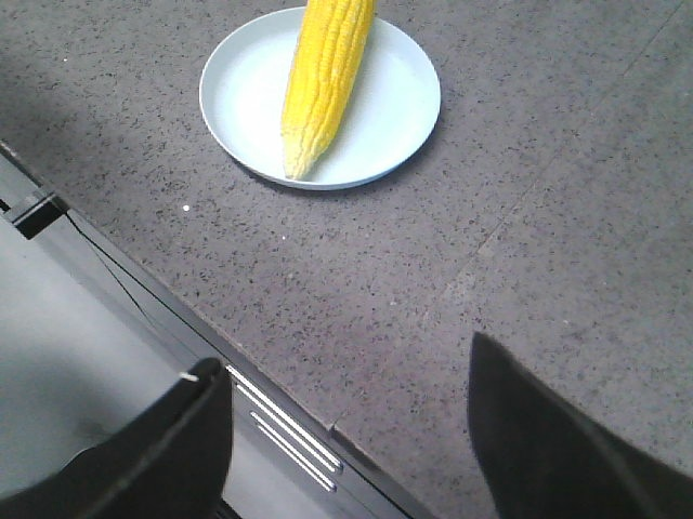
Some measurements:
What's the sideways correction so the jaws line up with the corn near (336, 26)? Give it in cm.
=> left by 1.0 cm
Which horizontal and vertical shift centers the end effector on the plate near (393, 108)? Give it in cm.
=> right by 3.4 cm, then up by 2.5 cm
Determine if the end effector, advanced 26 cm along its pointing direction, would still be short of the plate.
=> yes
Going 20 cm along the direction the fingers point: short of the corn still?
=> yes
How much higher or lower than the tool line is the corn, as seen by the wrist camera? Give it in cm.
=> up by 8.4 cm
